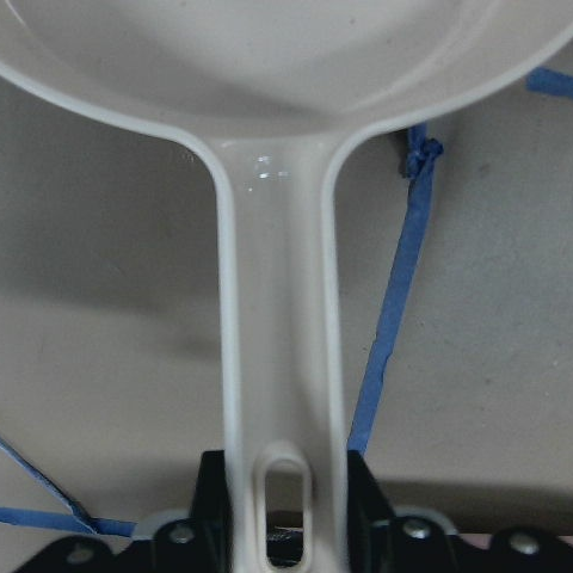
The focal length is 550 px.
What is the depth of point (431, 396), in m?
0.260
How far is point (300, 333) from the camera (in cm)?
14.9
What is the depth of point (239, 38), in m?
0.184
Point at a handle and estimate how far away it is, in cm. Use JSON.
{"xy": [283, 382], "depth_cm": 14.9}
